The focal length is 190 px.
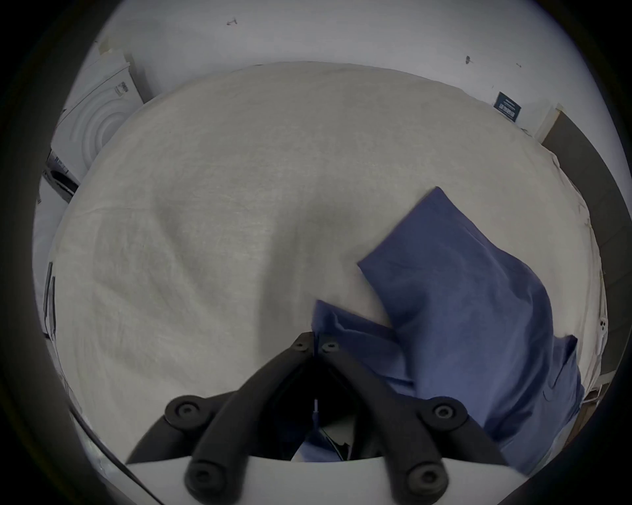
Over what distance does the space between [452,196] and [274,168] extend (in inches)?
6.96

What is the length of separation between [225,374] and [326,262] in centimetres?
10.3

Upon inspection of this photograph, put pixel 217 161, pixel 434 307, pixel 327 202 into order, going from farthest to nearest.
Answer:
pixel 217 161, pixel 327 202, pixel 434 307

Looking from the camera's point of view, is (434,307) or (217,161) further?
(217,161)

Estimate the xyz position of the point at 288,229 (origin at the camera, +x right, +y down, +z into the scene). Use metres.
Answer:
(-0.021, -0.017, 0.134)

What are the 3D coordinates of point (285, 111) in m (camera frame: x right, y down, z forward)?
(-0.044, -0.198, 0.209)

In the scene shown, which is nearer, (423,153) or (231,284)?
(231,284)

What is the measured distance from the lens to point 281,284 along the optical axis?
0.119m

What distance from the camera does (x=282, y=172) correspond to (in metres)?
0.156

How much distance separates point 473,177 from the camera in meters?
0.163

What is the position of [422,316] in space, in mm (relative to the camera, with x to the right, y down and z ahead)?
(69, 42, 105)

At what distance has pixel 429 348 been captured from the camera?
0.320 ft

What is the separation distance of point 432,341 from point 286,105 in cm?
32.5

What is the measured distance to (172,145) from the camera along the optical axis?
0.650 ft

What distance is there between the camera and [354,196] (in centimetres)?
14.5

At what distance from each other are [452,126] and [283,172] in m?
0.310

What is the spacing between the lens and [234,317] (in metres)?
0.111

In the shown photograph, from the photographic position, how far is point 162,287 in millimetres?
118

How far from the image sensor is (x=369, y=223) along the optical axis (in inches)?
5.33

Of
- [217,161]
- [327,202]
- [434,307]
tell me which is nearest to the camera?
[434,307]

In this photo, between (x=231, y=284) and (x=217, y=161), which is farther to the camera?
(x=217, y=161)

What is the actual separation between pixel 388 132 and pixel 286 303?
8.62 inches

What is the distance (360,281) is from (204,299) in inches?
4.33
